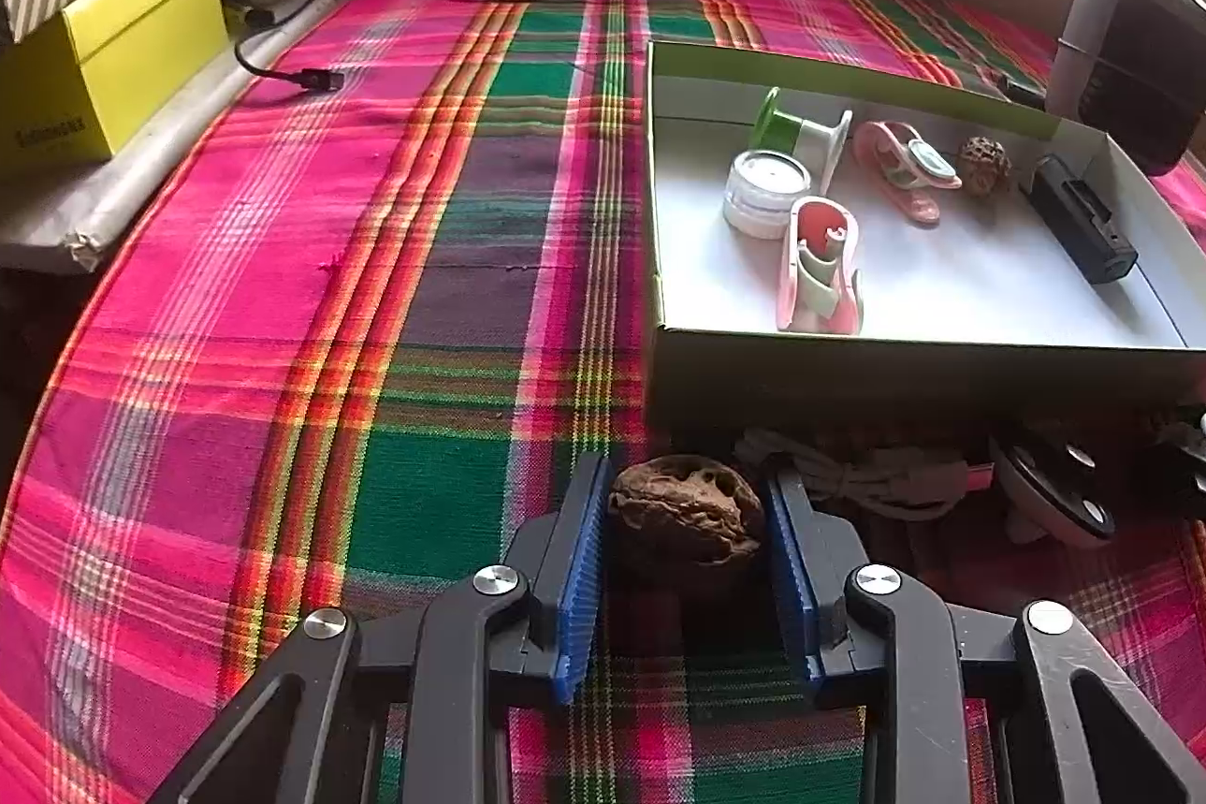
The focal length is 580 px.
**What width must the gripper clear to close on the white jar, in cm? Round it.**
2

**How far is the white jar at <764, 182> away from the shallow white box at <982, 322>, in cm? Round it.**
9

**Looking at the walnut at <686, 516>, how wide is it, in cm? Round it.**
3

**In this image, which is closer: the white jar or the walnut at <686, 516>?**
walnut

